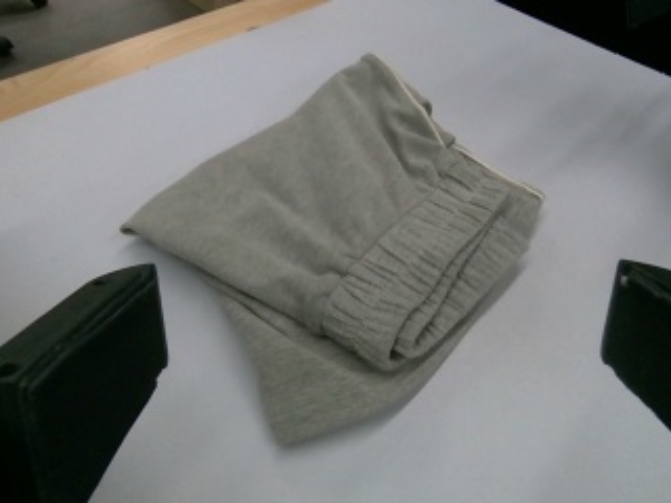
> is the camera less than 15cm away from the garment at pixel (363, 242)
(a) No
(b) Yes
(a)
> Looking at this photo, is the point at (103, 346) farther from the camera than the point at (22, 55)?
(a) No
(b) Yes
(a)
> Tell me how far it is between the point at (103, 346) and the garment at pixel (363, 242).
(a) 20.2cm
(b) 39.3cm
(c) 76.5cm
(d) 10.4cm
(a)
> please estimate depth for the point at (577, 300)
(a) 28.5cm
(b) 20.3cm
(a)
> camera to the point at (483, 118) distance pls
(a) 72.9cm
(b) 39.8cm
(b)
